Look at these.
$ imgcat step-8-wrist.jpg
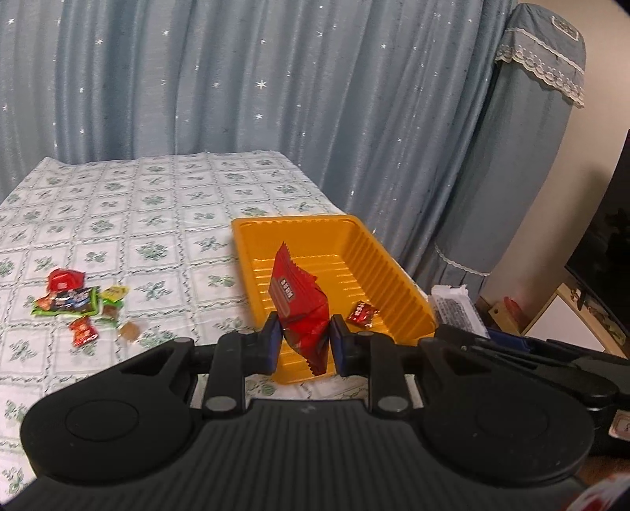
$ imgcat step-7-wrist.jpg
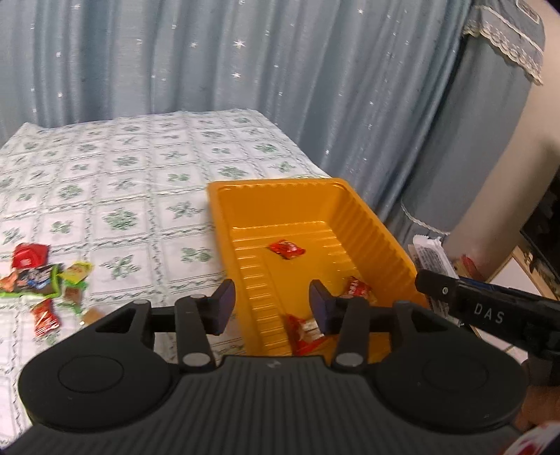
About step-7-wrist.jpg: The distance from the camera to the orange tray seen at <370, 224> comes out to 34cm.
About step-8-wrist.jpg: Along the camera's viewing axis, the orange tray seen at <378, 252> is 43cm out.
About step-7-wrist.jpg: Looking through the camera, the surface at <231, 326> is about 26cm away.
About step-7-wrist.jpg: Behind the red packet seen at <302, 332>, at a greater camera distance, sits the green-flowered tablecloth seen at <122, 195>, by 12cm.
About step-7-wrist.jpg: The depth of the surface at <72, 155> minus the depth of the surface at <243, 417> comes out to 39cm.
